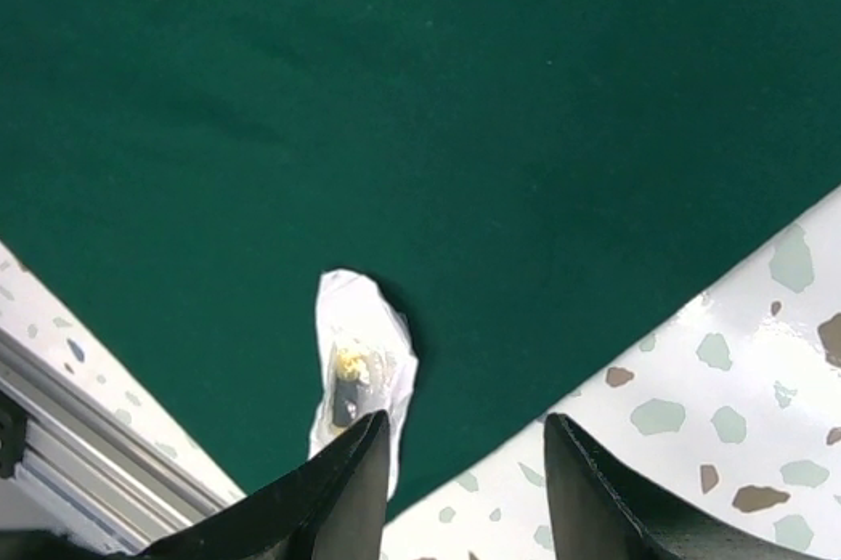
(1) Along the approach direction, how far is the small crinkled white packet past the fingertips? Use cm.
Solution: 9.2 cm
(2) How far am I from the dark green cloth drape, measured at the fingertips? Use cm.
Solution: 11.5 cm
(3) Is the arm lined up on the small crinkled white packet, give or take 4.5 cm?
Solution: no
